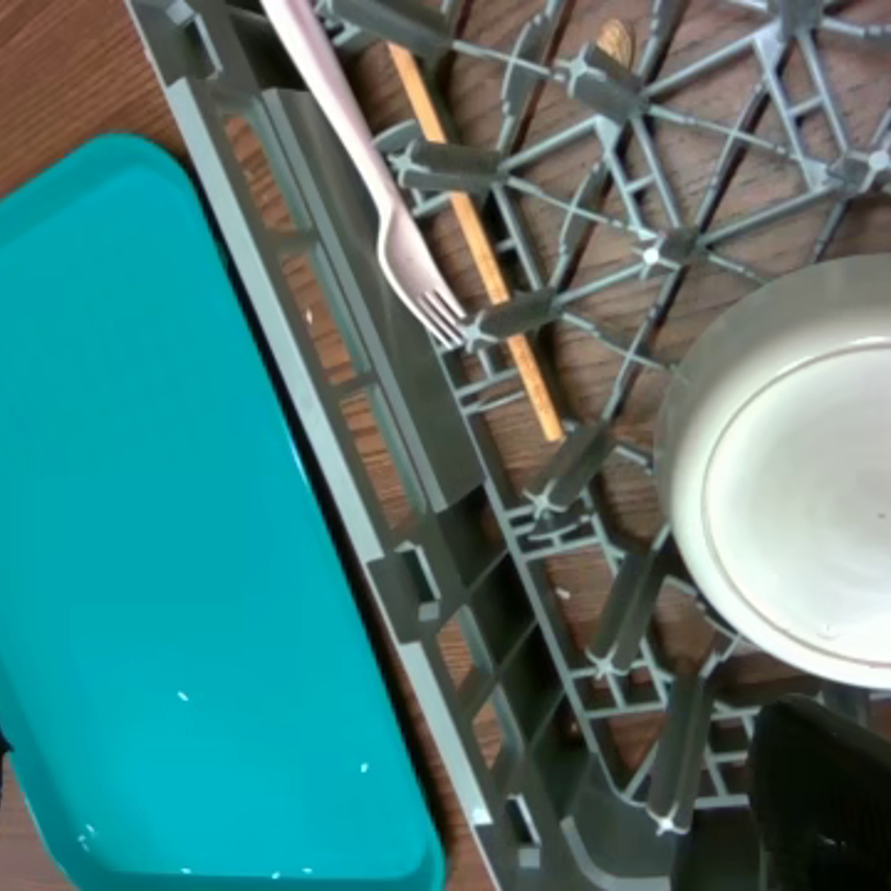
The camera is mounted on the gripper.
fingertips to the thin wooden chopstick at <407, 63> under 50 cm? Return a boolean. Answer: True
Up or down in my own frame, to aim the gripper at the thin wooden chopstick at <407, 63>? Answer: Up
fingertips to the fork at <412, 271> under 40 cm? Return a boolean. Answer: True
